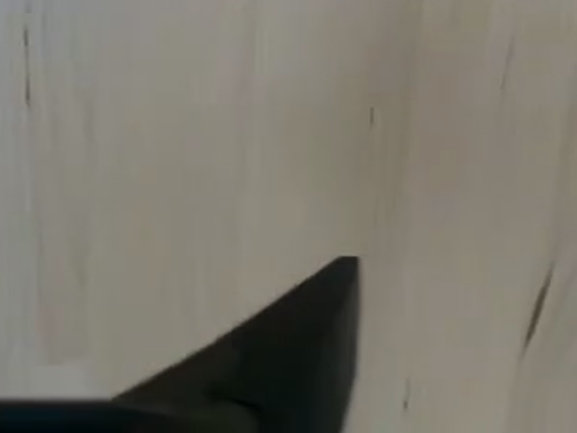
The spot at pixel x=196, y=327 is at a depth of 202mm.
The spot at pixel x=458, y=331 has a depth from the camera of 192mm.
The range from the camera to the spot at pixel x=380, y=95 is 176mm.
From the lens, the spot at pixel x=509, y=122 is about 173mm away.
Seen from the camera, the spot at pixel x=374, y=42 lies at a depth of 172mm.
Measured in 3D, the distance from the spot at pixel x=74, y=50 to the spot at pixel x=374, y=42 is 85mm.
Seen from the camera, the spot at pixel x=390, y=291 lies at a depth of 191mm.
